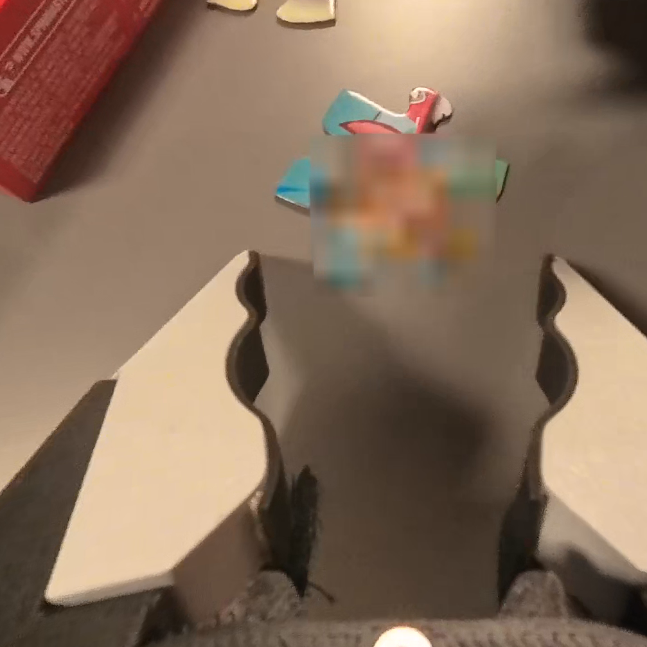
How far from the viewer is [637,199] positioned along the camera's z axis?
0.473 feet

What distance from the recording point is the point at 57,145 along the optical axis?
0.560 ft

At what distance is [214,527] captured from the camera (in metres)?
0.070

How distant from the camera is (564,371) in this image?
0.093 metres

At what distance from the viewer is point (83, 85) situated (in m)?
0.169

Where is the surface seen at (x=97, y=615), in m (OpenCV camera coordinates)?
(-0.024, 0.032, 0.064)

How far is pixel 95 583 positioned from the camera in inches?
2.62

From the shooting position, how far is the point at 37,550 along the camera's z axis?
71 millimetres

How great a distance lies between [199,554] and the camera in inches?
2.66

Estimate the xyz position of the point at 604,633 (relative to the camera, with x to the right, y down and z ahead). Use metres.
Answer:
(0.029, 0.031, 0.049)

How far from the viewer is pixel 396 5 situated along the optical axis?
0.173 m
